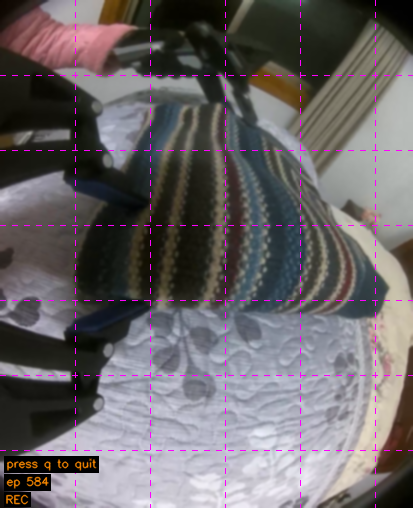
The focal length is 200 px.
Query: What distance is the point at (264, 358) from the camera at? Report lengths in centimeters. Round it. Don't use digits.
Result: fourteen centimetres
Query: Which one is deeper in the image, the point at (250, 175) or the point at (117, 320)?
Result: the point at (250, 175)
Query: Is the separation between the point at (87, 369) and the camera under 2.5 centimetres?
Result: no
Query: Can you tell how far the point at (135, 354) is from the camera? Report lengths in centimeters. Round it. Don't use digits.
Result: twelve centimetres
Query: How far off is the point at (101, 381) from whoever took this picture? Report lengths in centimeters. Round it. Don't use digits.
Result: ten centimetres
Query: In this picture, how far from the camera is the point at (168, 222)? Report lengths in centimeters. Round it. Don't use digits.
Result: twelve centimetres
